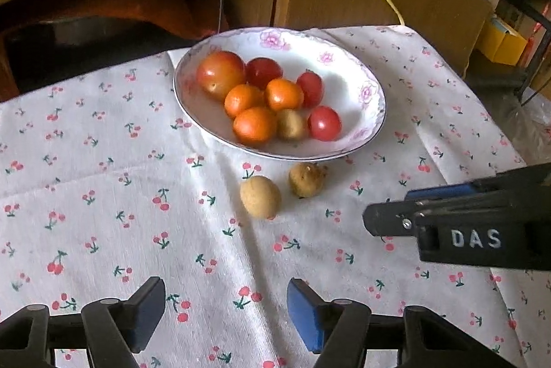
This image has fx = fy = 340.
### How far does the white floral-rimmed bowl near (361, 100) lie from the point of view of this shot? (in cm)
27.5 centimetres

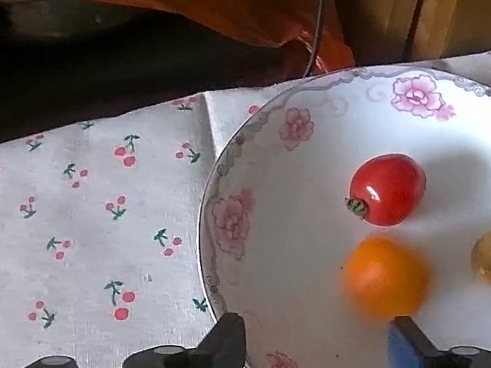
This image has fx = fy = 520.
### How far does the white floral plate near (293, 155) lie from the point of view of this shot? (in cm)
23.2 centimetres

